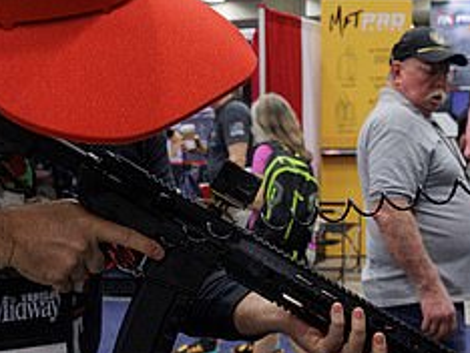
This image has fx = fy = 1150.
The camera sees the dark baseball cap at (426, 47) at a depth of 10.8 feet.
